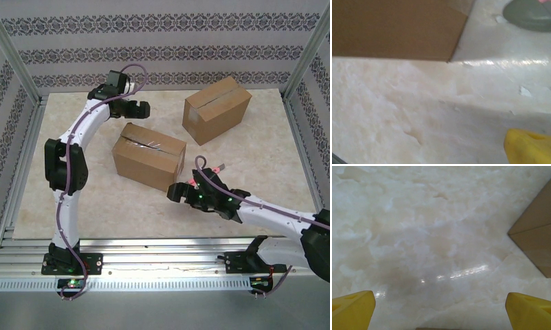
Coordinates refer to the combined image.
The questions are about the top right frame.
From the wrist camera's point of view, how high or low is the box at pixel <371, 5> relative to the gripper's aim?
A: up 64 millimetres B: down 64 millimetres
A: up 64 millimetres
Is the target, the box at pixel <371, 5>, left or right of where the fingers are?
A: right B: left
B: left
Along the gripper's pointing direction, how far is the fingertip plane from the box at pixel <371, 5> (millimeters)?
20 millimetres
